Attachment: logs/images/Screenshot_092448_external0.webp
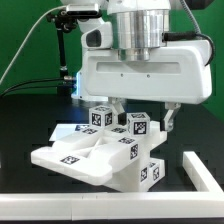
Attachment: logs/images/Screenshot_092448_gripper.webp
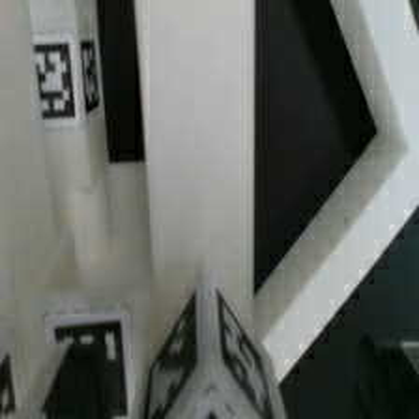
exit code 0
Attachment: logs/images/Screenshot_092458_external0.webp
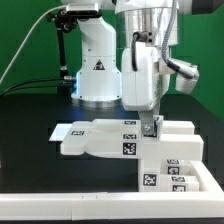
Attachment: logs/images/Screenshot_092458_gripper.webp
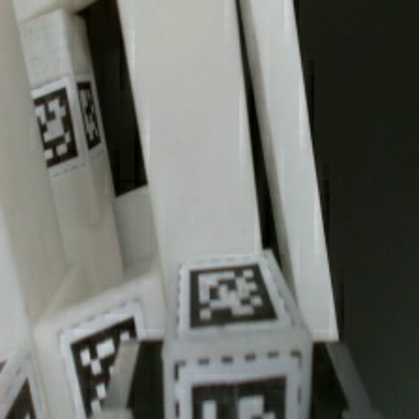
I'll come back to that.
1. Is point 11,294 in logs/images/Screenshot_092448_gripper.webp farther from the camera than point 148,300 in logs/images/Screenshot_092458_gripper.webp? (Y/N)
N
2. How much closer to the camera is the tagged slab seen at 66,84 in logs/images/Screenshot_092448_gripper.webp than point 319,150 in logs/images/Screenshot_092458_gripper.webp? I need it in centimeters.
4.5 cm
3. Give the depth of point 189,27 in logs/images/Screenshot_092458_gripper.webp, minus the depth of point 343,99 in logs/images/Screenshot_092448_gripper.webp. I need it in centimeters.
-5.8 cm
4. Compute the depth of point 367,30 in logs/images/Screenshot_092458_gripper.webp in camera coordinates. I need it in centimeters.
18.1 cm
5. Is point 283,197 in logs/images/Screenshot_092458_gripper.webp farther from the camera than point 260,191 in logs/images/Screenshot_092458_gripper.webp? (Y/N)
N
